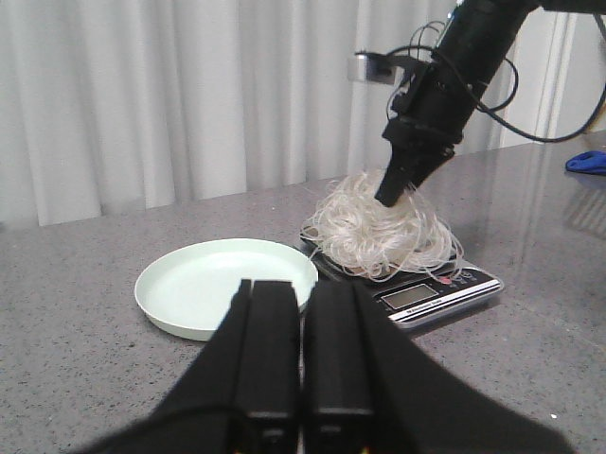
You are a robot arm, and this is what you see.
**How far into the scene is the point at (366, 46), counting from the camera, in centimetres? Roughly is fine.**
Roughly 83 cm from the viewpoint.

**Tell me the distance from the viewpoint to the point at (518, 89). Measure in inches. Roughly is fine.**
The camera is 43 in from the point at (518, 89).

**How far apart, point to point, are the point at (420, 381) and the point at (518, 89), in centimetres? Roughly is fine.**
I'd say 116 cm.

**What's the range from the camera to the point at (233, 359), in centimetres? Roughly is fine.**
Roughly 8 cm.

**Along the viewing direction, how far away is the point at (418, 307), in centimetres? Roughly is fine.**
About 43 cm.

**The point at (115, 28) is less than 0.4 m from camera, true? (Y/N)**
N

